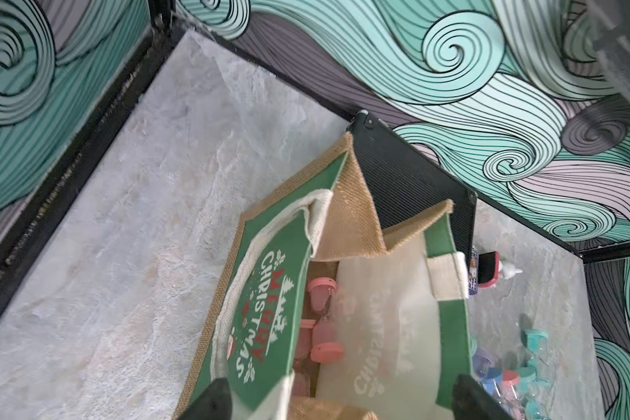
How much further along its pointing direction must the tool tip go to reach the level of the pink hourglass seen at [325, 335]?
[1] 197cm [2] 44cm [3] 93cm [4] 21cm
-> 4
From the jaws, how far left or right is the pink hourglass seen at [325, 335]?
[1] 2cm to the left [2] 2cm to the right
-> 1
